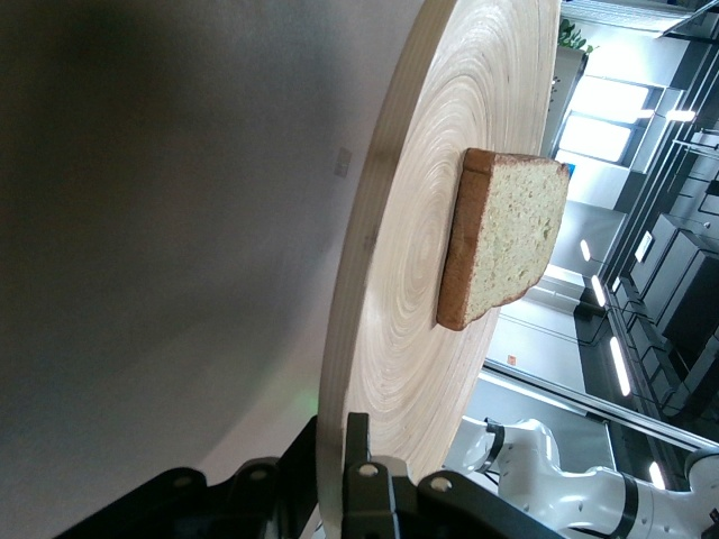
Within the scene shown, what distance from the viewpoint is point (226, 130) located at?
0.692 feet

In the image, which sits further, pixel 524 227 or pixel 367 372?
pixel 524 227

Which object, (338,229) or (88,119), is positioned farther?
(338,229)

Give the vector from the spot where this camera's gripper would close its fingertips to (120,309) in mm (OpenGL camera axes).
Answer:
(-93, 47, -20)

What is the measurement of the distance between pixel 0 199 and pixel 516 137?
0.26 metres

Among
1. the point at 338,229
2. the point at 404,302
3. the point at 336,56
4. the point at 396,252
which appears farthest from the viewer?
the point at 338,229

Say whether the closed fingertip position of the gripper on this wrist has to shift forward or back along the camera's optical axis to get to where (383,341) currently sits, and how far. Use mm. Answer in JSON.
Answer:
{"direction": "forward", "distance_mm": 32}

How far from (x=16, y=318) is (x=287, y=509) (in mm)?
113

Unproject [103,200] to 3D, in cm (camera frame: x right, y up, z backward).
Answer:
(-9.6, 2.7, -15.9)

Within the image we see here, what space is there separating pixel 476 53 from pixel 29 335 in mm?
206

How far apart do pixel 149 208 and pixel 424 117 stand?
11.8cm

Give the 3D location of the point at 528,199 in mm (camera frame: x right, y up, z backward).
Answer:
(99, 45, -261)

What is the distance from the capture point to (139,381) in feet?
0.69

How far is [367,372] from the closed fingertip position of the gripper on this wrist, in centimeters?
3.4

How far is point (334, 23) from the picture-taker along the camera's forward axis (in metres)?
0.27

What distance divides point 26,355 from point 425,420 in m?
0.21

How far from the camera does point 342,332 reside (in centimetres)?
12.9

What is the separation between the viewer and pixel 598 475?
30.71 inches

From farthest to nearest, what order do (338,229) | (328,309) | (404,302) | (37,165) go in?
(328,309), (338,229), (404,302), (37,165)

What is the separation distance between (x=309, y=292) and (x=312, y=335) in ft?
0.21

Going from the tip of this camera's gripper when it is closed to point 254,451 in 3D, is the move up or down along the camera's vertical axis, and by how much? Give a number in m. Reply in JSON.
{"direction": "down", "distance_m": 0.097}

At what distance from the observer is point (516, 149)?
0.28 m

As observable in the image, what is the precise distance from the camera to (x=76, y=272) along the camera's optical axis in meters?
0.16

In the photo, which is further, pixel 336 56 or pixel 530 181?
pixel 336 56

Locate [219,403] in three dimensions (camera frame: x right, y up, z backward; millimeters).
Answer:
(-98, -88, -295)

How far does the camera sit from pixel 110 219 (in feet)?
0.54

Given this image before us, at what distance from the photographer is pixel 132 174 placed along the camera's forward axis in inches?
6.57
